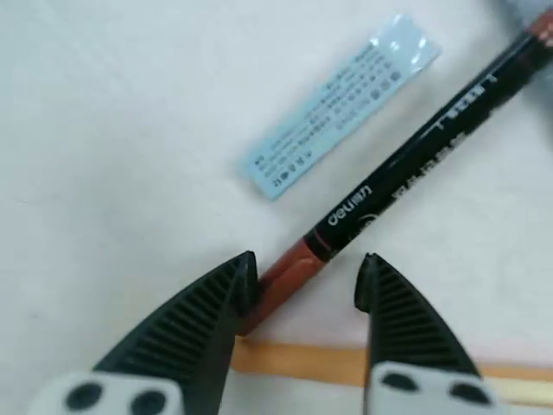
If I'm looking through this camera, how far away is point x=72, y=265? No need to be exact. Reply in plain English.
Along the camera's viewing axis, point x=72, y=265 is 0.17 metres out.
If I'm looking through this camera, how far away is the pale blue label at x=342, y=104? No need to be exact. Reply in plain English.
Measured from the camera, the pale blue label at x=342, y=104 is 0.12 metres away.
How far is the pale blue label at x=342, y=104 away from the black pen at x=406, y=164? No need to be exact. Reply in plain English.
The black pen at x=406, y=164 lies at a distance from the pale blue label at x=342, y=104 of about 0.03 metres.
